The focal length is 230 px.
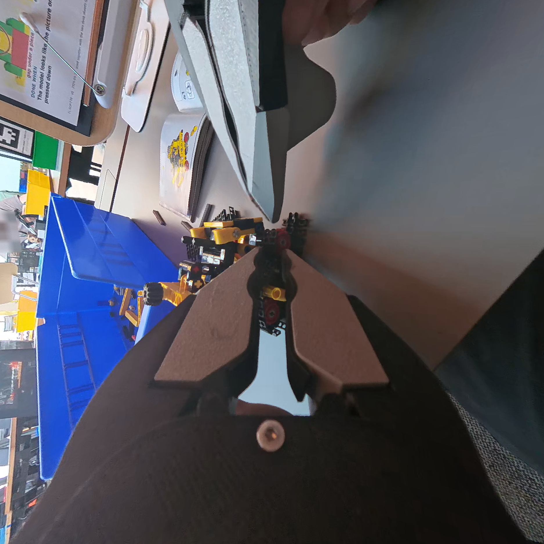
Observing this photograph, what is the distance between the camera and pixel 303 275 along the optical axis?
0.107m

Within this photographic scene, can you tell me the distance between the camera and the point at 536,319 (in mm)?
183

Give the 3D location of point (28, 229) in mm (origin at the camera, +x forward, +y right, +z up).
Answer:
(1704, -1758, 304)

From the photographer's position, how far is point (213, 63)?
0.353 ft

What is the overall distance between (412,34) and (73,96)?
1.252 feet

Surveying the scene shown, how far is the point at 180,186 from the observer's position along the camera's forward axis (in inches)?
10.49

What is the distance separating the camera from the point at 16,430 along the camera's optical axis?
222.3 cm

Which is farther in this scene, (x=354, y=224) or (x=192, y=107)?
(x=192, y=107)

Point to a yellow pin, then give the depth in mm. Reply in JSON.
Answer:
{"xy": [274, 293], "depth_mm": 137}

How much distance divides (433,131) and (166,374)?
0.494 ft

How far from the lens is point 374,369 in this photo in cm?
6.7

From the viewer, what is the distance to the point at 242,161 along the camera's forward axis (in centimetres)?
12.3

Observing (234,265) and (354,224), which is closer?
(234,265)

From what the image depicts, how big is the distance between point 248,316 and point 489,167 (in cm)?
11.7

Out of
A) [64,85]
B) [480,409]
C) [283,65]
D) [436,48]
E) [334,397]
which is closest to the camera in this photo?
[334,397]

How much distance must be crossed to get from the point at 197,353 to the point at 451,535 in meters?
0.065

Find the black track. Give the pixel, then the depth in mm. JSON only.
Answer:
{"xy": [271, 271], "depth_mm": 144}

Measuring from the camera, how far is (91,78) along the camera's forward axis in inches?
11.63

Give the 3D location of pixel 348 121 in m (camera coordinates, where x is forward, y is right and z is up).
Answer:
(0.142, 0.047, 0.092)
